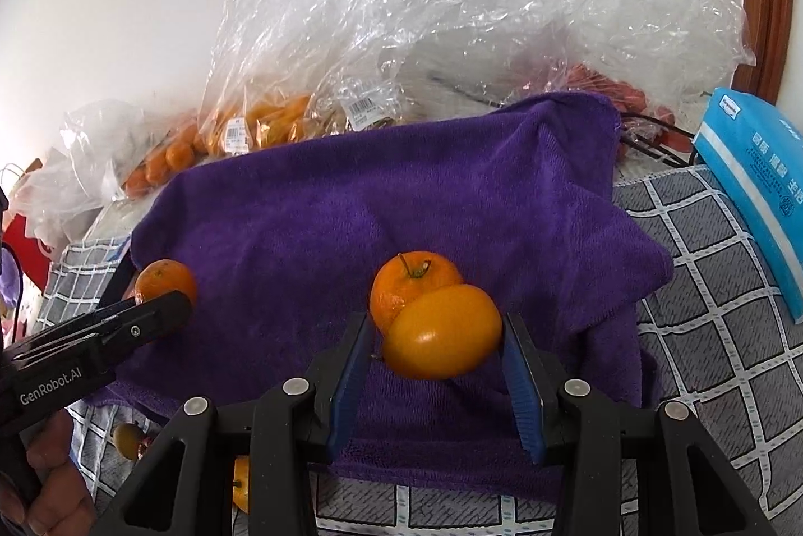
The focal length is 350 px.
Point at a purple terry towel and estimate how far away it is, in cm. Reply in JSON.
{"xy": [285, 237], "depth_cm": 22.1}
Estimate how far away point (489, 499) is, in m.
0.104
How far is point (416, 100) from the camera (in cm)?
25.7
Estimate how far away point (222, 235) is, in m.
0.235
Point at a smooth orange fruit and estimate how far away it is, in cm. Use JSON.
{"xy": [447, 331], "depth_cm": 10.2}
